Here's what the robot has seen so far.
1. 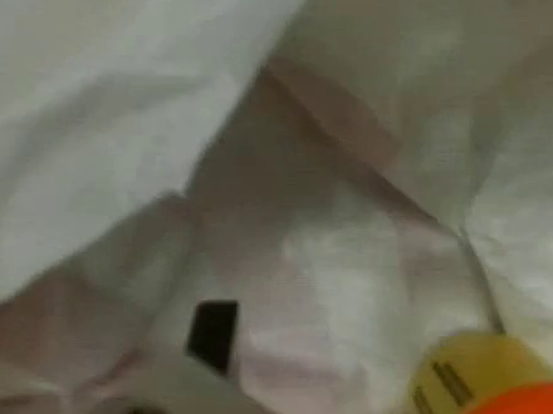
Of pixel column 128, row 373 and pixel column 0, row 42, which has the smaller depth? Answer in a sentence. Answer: In this photo, of pixel column 128, row 373 and pixel column 0, row 42, the one closer to the camera is pixel column 0, row 42.
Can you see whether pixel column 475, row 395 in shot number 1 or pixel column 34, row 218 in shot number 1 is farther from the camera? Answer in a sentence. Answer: Out of pixel column 475, row 395 in shot number 1 and pixel column 34, row 218 in shot number 1, the one further from the camera is pixel column 475, row 395 in shot number 1.
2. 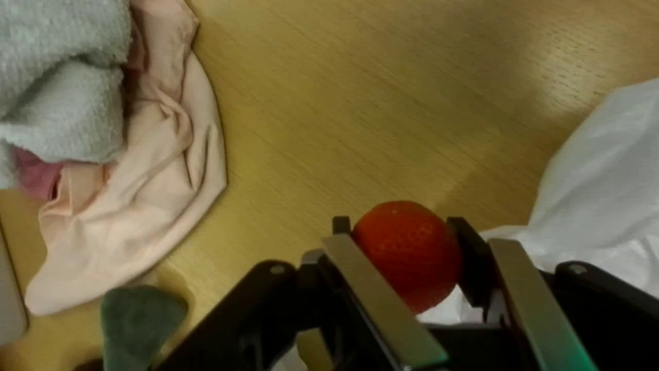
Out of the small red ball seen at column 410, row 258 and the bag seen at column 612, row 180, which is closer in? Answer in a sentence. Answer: Of the small red ball seen at column 410, row 258 and the bag seen at column 612, row 180, the camera is closer to the small red ball.
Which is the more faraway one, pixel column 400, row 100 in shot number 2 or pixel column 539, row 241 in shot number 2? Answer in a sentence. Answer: From the camera's viewpoint, the farther of pixel column 400, row 100 in shot number 2 and pixel column 539, row 241 in shot number 2 is pixel column 400, row 100 in shot number 2.
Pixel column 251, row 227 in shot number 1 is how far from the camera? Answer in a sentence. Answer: Pixel column 251, row 227 in shot number 1 sits 21.2cm from the camera.
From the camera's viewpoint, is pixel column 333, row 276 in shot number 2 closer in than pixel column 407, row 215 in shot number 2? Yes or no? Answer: yes
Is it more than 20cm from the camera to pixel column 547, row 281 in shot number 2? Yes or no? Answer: no
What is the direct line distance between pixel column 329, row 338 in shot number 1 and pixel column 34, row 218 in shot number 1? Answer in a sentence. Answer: distance from pixel column 329, row 338 in shot number 1 to pixel column 34, row 218 in shot number 1 is roughly 8.9cm
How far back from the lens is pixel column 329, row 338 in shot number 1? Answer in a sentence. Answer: Relative to the camera, pixel column 329, row 338 in shot number 1 sits at a depth of 22.3cm.
